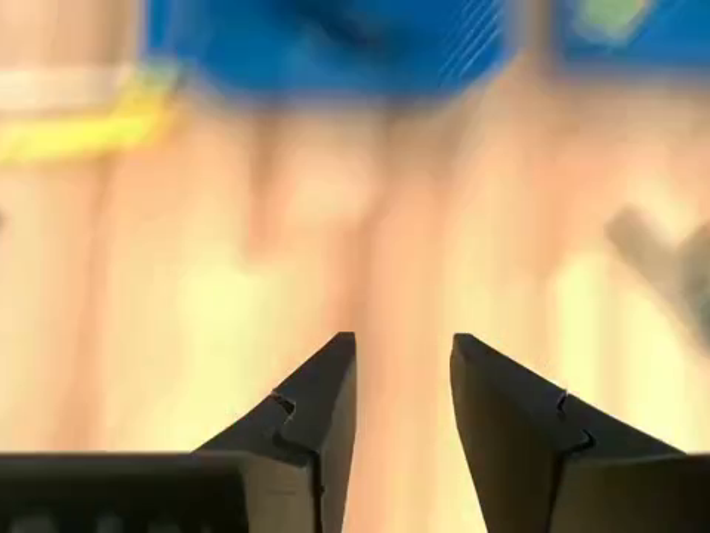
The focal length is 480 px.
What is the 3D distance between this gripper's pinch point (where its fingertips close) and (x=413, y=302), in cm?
13.5

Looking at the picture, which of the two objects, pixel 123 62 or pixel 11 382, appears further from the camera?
pixel 123 62

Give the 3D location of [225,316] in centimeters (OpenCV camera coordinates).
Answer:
(-6.4, 2.5, 23.9)

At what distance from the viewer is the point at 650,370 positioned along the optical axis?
24.2cm

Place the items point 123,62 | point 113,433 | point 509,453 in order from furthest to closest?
1. point 123,62
2. point 113,433
3. point 509,453

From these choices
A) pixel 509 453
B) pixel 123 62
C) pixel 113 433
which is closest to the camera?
pixel 509 453

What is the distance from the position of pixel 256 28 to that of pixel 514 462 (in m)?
0.25

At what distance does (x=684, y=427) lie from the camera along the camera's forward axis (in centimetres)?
23.9

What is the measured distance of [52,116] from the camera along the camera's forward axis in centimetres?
24.8

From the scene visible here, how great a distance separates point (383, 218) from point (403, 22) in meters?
0.11

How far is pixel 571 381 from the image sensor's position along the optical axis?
0.24 metres

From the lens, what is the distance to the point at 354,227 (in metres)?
0.25

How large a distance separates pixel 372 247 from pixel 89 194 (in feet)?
0.48

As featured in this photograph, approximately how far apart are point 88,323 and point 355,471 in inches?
5.89

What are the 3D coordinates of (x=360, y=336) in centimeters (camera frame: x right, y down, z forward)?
(0.3, 3.5, 24.0)

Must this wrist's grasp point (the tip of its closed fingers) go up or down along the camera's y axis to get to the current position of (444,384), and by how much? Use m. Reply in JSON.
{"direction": "down", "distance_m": 0.039}

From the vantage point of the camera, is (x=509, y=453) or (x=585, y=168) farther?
(x=585, y=168)

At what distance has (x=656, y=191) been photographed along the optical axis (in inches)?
9.98

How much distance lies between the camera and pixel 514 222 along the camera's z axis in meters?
0.25

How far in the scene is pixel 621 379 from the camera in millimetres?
241

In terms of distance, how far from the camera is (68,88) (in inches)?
9.75

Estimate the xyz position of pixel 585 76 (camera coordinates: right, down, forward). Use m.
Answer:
(0.126, -0.104, 0.260)

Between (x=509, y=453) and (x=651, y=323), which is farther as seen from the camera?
(x=651, y=323)

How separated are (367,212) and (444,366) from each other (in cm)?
8.7

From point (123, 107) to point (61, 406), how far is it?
152 millimetres

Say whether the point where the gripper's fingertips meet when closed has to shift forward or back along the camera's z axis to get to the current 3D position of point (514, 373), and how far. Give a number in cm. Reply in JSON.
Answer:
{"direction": "back", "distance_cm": 2.5}

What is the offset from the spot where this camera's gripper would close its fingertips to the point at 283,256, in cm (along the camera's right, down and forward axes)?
(-4.8, -2.4, 13.5)
